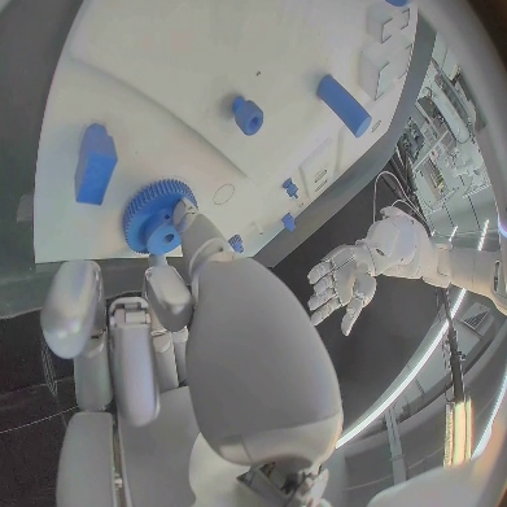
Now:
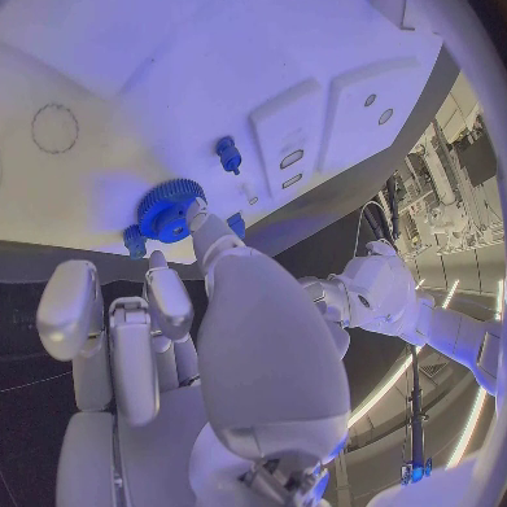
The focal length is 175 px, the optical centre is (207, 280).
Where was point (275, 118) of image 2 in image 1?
[312, 164]
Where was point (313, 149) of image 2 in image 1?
[332, 166]
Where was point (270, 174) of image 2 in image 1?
[308, 187]
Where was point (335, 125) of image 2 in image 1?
[343, 150]
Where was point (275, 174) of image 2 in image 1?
[312, 186]
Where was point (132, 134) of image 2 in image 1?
[252, 190]
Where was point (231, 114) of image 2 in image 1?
[292, 169]
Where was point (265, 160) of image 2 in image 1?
[306, 183]
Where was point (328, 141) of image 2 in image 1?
[340, 158]
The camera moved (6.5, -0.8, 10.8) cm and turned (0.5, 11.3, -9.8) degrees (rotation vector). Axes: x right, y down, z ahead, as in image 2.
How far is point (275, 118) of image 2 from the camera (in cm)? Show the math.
Match in image 1: (312, 164)
Lens distortion: too large to triangulate
Depth by eye ≈ 8.9 cm
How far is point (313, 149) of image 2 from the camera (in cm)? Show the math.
Match in image 1: (332, 166)
Lens distortion: too large to triangulate
Depth by eye ≈ 12.7 cm
